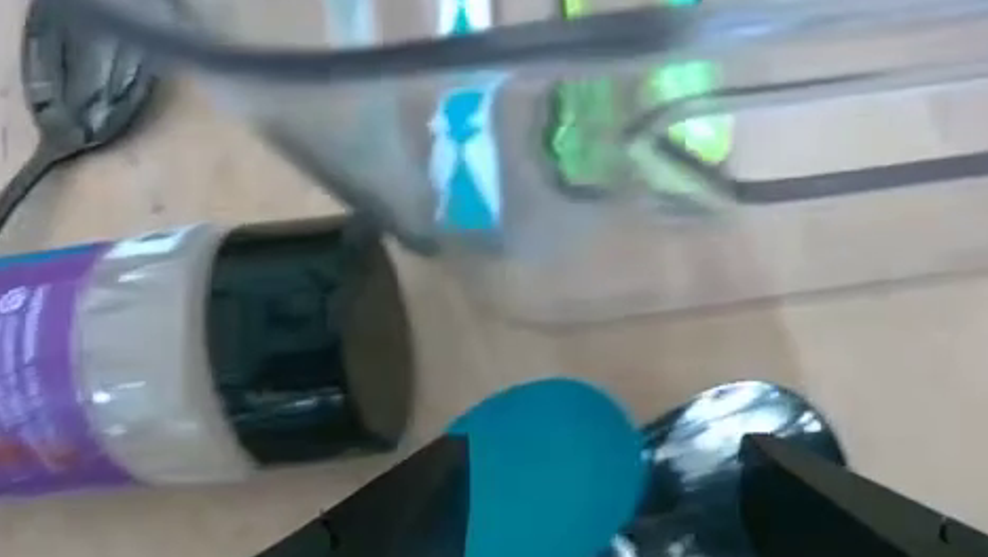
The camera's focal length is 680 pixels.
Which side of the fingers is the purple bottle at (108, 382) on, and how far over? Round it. left: 8 centimeters
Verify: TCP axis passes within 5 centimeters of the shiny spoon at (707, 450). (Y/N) Y
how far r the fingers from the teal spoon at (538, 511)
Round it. 2 centimeters
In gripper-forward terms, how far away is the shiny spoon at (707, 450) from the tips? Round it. 1 centimeter
